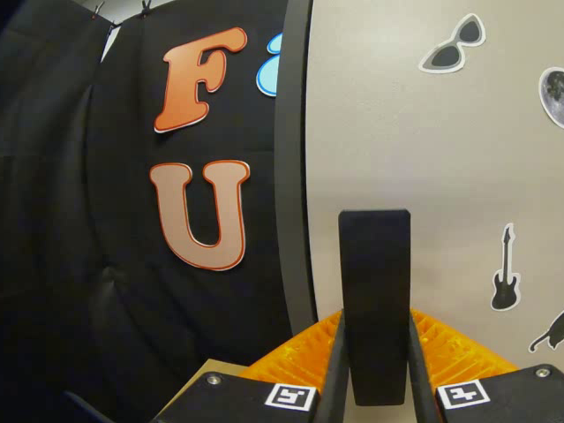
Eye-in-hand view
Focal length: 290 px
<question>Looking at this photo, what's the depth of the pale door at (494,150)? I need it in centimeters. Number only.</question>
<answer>12.0</answer>
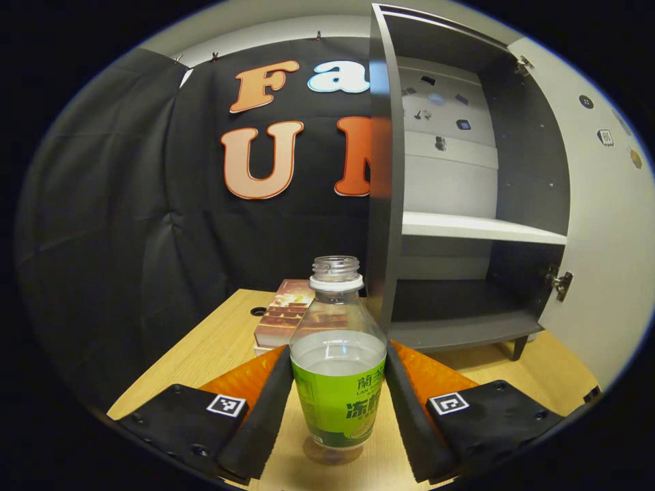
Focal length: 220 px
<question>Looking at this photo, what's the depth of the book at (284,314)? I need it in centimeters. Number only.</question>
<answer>41.7</answer>
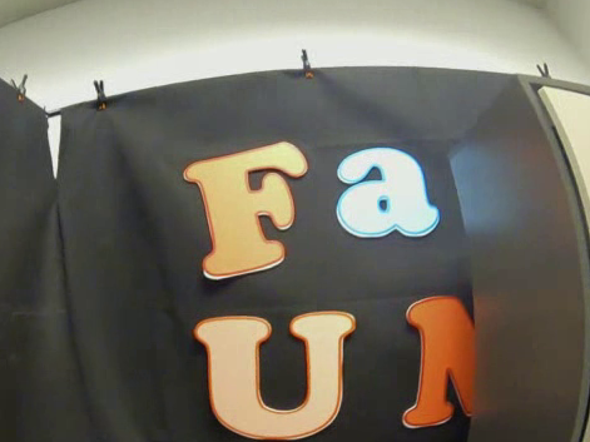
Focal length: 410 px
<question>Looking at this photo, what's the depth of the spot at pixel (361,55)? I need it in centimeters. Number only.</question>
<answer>144.9</answer>
